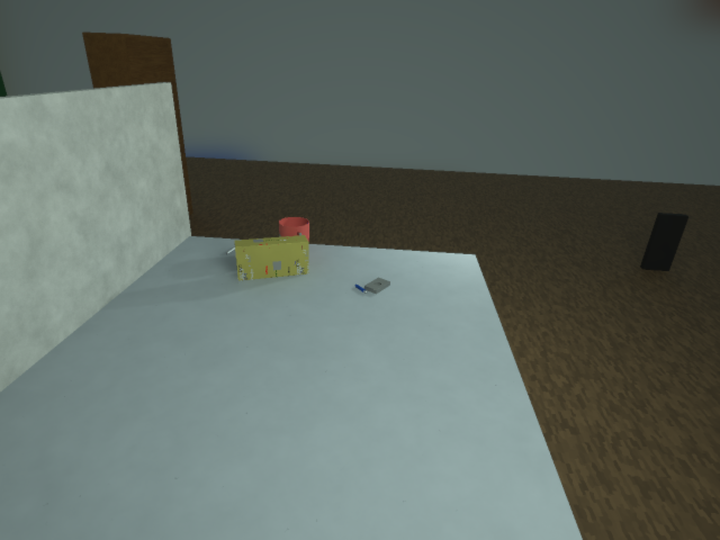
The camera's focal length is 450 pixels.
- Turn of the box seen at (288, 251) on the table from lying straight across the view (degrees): 17
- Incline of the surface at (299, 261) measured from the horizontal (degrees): 90
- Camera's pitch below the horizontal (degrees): 25
